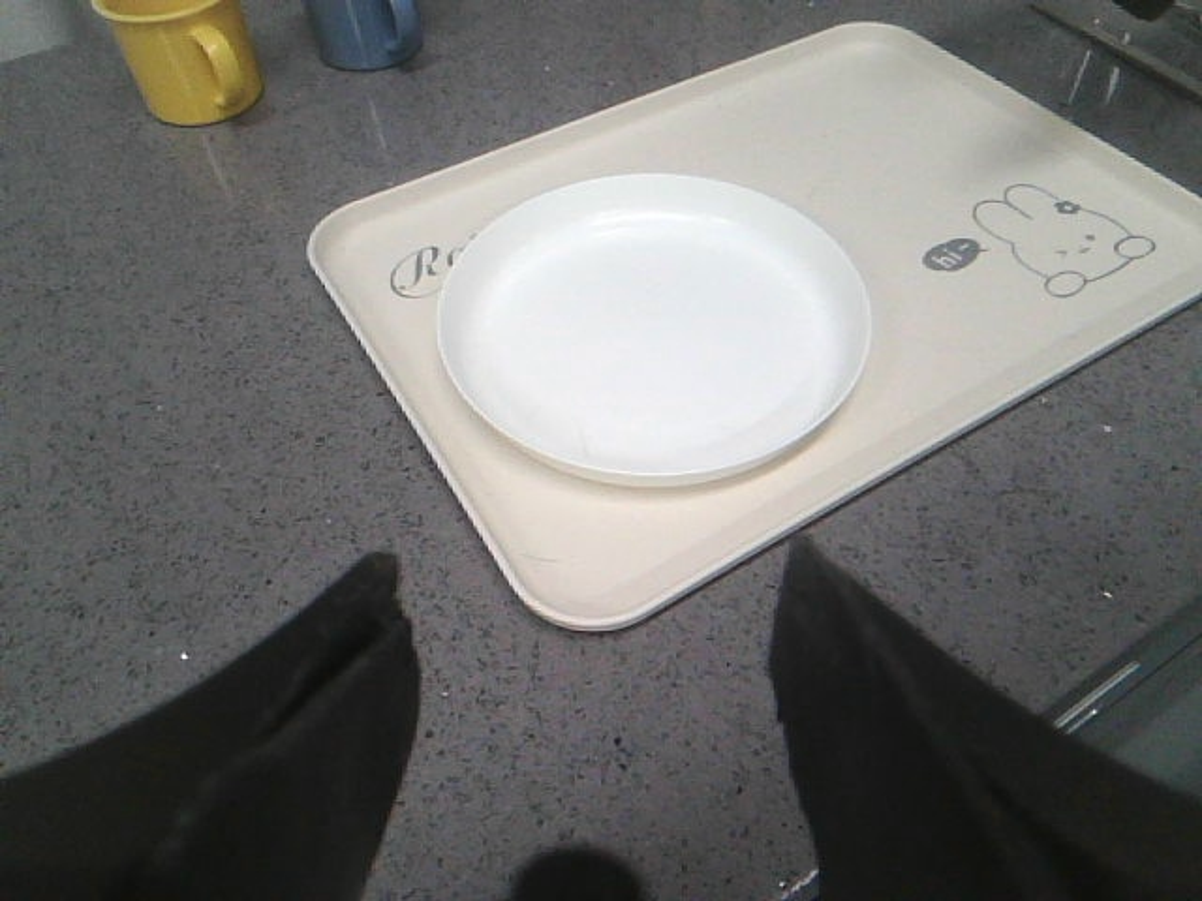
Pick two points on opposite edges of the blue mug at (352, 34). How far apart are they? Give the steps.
Physical size: about 6.4 cm
Edge pixels: (314, 34), (421, 34)
Size in the image = 421 - 314 = 107 px
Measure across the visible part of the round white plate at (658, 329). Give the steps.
Physical size: about 18.0 cm
Edge pixels: (438, 330), (868, 330)
Size in the image = 868 - 438 = 430 px
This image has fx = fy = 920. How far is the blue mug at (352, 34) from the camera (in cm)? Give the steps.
Depth = focal length * physical size / size in the image = 920 * 6.4 / 107 = 55.0 cm
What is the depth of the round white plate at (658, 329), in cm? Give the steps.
Depth = focal length * physical size / size in the image = 920 * 18.0 / 430 = 38.5 cm
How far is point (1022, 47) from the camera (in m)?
0.545
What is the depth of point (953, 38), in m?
0.555
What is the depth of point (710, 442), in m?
0.363
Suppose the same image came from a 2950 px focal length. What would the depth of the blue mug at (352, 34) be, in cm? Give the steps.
Depth = focal length * physical size / size in the image = 2950 * 6.4 / 107 = 176.4 cm
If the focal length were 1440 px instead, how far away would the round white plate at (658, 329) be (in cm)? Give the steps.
Depth = focal length * physical size / size in the image = 1440 * 18.0 / 430 = 60.3 cm
